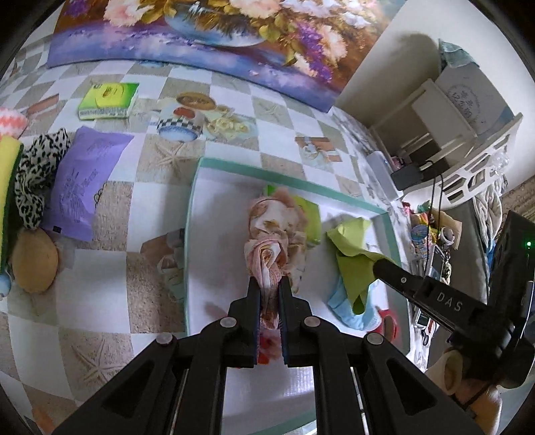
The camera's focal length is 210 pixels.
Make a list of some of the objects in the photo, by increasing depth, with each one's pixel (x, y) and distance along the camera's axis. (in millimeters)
red object: [262, 359], 134 mm
green cloth: [355, 263], 197 mm
light blue cloth: [370, 319], 202 mm
red object: [188, 113], 204 mm
red object: [389, 328], 235 mm

